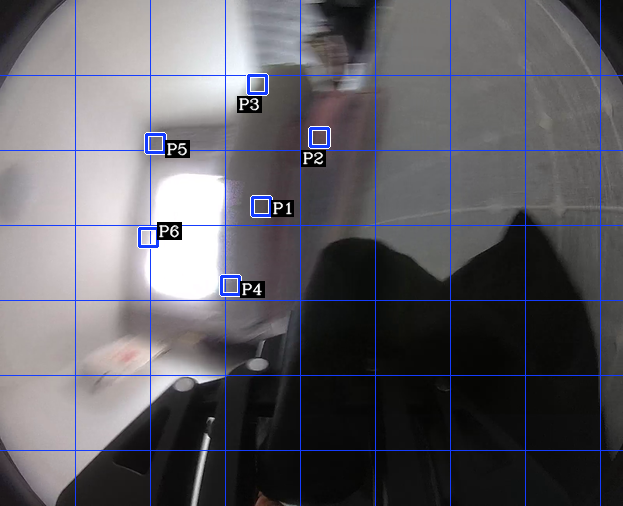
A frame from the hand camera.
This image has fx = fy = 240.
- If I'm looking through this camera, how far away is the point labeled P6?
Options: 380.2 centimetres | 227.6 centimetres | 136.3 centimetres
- 227.6 centimetres
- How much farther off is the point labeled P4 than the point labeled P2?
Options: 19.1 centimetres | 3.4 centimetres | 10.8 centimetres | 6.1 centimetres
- 19.1 centimetres
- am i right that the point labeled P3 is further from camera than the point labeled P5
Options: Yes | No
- No
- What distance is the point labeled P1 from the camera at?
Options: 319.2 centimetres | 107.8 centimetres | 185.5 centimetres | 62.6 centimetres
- 62.6 centimetres
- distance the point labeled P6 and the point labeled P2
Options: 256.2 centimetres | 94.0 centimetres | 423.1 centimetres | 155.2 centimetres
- 256.2 centimetres
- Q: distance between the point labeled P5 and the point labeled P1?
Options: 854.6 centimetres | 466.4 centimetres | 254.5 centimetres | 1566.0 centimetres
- 254.5 centimetres
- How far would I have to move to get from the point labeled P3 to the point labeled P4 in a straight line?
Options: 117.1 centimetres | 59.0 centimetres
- 59.0 centimetres
